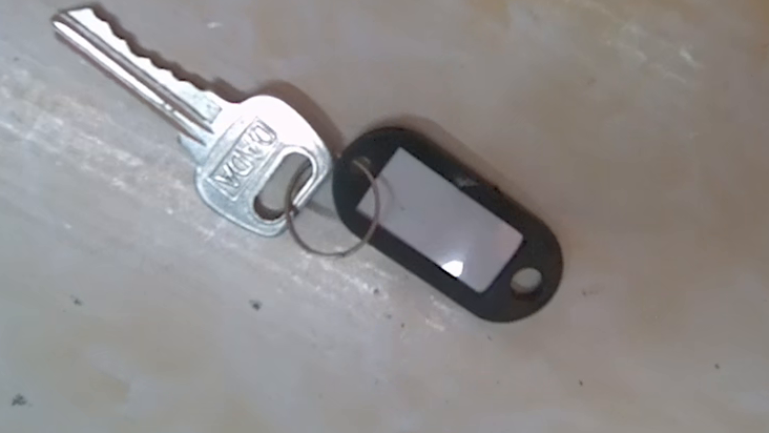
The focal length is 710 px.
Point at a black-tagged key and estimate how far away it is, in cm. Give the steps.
Position in the image: (458, 233)
Edges: (341, 152), (553, 295)
Span in pixels = sqrt((553 - 341)**2 + (295 - 152)**2) = 256 px
Actual span ~ 4.9 cm
Depth = focal length * actual span / span in pixels = 710 * 4.9 / 256 = 13.6 cm
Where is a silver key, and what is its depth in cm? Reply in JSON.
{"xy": [241, 137], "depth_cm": 13.0}
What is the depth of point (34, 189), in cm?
13.2
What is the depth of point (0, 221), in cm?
13.4
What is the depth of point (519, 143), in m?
0.13
